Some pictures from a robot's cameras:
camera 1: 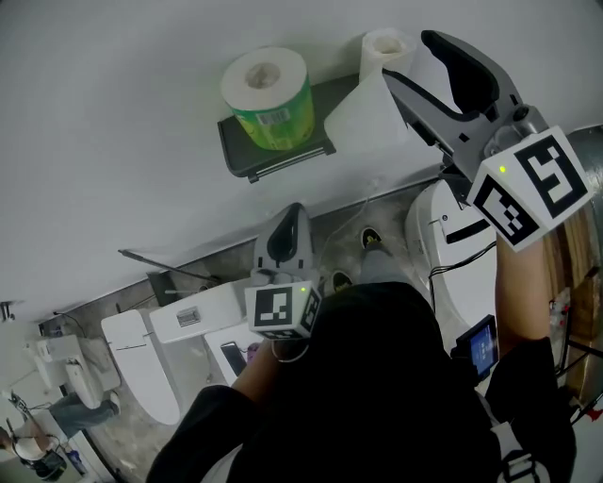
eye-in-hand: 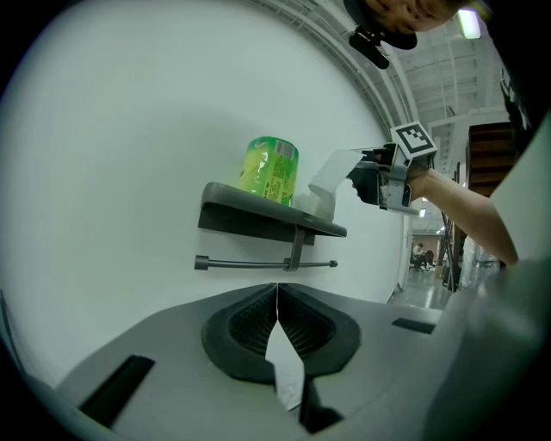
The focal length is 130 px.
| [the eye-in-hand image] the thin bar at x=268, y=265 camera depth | 6.9in |
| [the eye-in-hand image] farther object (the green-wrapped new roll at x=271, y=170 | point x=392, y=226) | Point x=392, y=226 |
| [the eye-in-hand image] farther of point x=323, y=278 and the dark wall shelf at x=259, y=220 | Point x=323, y=278 |
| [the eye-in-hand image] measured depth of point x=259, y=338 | 3.1in |
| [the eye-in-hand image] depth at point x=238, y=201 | 5.1in |
